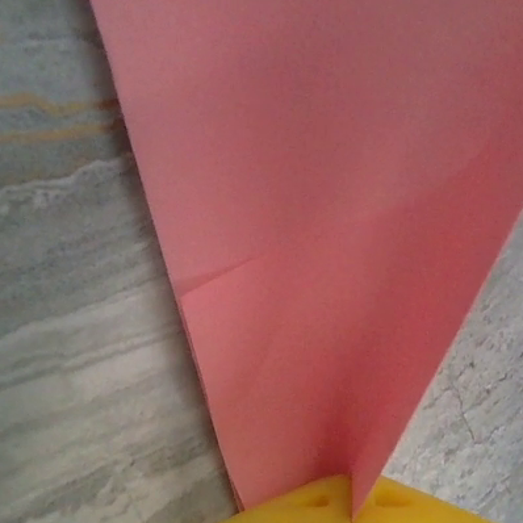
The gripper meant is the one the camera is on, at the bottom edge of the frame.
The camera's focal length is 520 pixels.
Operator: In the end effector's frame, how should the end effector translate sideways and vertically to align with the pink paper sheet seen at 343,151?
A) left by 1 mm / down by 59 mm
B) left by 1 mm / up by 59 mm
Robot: B) left by 1 mm / up by 59 mm
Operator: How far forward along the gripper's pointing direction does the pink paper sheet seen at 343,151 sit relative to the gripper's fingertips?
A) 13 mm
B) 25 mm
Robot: A) 13 mm
